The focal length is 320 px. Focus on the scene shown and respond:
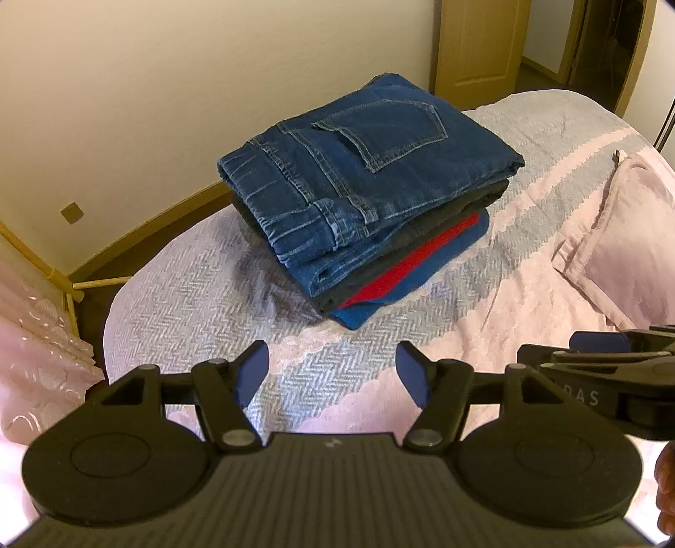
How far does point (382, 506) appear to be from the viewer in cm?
4.2

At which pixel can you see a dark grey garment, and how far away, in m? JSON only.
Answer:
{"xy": [424, 232], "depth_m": 0.323}

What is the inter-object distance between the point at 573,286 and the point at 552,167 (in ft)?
0.88

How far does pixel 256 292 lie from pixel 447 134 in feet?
1.04

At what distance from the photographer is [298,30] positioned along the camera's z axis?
989 millimetres

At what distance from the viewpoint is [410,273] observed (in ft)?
1.35

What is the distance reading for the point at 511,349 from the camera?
1.286 ft

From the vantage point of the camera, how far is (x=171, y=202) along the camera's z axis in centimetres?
129.8

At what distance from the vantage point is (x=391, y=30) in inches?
45.44

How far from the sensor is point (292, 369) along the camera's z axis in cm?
37.3

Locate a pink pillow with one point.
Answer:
(629, 237)

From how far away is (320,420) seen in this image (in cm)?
34.2

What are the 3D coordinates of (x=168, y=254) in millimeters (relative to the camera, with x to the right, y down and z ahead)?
(-280, -33, 477)

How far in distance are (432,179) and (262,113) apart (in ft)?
3.89

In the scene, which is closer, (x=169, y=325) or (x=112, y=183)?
(x=169, y=325)

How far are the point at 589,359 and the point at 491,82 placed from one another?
2.08 meters

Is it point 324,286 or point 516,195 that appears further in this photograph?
point 516,195

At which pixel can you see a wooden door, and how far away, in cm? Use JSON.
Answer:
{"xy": [479, 41], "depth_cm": 128.0}

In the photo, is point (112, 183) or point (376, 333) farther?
point (112, 183)

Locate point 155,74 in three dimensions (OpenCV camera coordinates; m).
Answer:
(-0.649, -0.714, 0.840)
